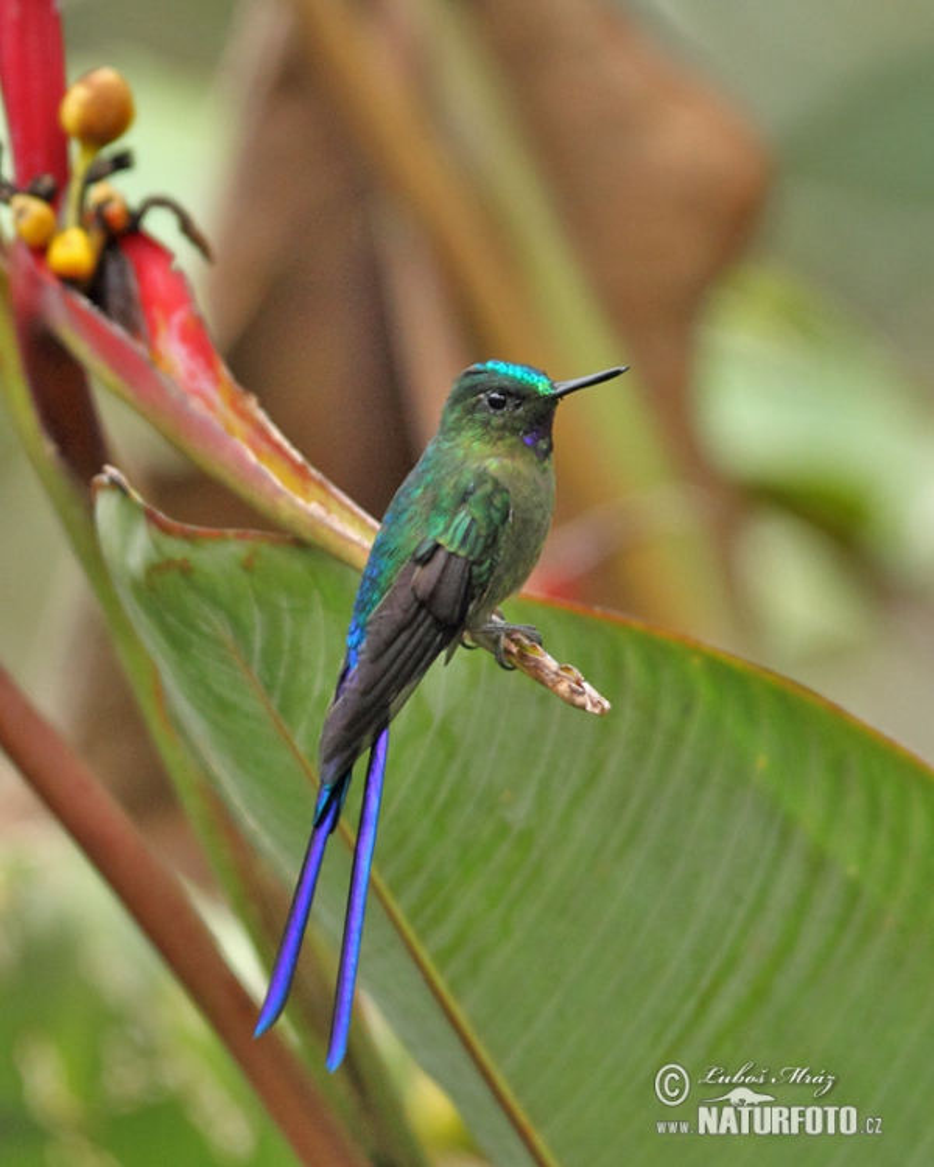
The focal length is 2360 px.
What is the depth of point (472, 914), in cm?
50.9
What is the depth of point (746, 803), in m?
0.494
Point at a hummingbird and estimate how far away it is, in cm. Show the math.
Position in the image: (424, 616)
Endpoints: (262, 1033), (523, 367)
Size in the image = sqrt((523 - 262)^2 + (1033 - 367)^2) = 715 px
Physical size ≈ 13.6 cm
Distance from the camera = focal length * physical size / size in the image = 2360 * 13.6 / 715 = 44.9 cm
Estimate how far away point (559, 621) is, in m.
0.471
